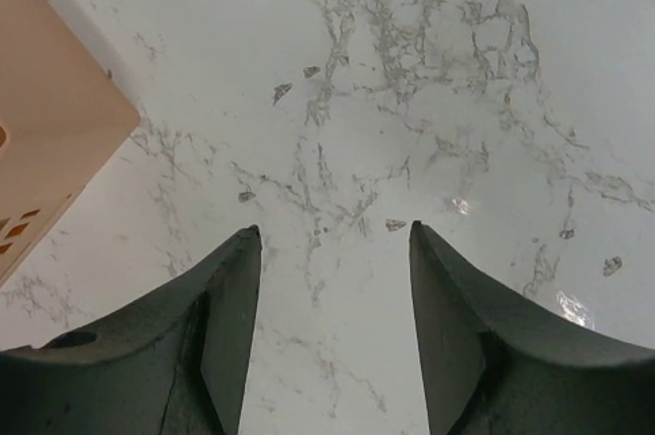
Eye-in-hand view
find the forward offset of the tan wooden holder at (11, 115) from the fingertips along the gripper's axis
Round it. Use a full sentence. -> Measured along the approach axis, the fingertips are short of the tan wooden holder at (11, 115) by 9 centimetres.
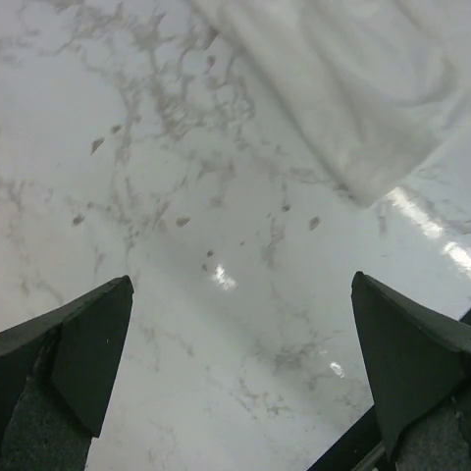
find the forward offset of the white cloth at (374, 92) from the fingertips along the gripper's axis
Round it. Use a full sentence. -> Measured along the approach axis, the fingertips are short of the white cloth at (374, 92) by 17 centimetres.
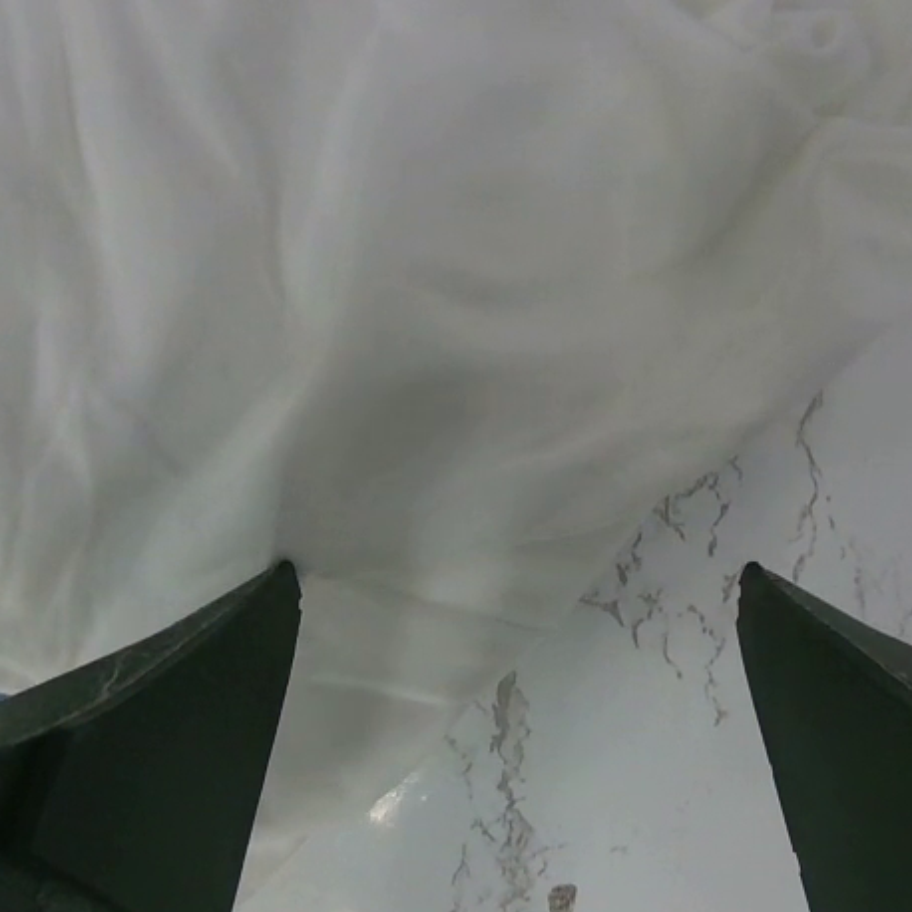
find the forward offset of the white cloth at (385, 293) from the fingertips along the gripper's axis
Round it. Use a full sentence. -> Measured along the approach axis, the fingertips are short of the white cloth at (385, 293) by 3 centimetres.
